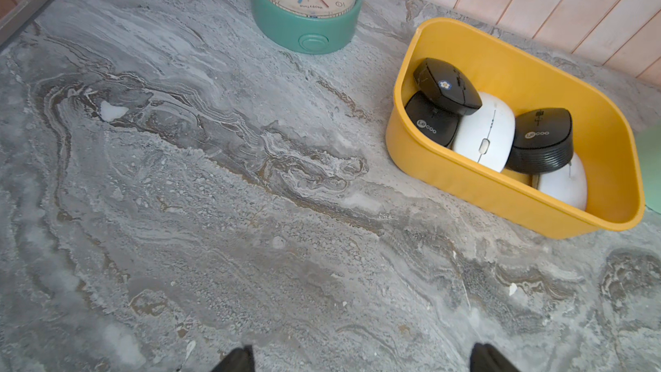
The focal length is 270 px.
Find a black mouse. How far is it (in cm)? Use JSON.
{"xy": [441, 79], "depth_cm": 25.5}
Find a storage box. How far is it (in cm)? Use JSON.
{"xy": [503, 70], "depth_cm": 30.4}
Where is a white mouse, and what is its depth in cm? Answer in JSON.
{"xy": [487, 128], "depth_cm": 27.6}
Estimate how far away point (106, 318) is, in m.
0.178
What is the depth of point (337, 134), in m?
0.274
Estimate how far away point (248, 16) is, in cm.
30.9
